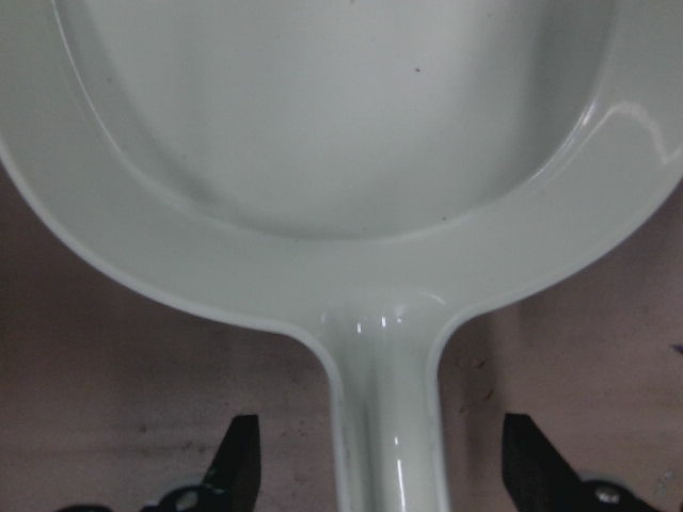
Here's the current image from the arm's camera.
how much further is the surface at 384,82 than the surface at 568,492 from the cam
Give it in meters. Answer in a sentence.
From the camera, the surface at 384,82 is more distant than the surface at 568,492 by 0.073 meters.
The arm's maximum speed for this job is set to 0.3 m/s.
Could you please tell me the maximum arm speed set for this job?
0.3 m/s
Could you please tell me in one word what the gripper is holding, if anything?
Nothing
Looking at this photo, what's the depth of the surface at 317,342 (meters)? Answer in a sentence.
The surface at 317,342 appears at a camera distance of 0.133 meters.
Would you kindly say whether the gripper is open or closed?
It is open
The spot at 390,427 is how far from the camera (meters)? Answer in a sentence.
The spot at 390,427 has a depth from the camera of 0.126 meters.
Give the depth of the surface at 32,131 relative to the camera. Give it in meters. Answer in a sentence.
Along the camera's viewing axis, the surface at 32,131 is 0.143 meters out.
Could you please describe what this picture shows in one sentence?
A glossy, pale white dish-like object with a rounded rim and a narrow handle lies on a brownish surface, with two dark gripper fingers at the bottom edge of the view.
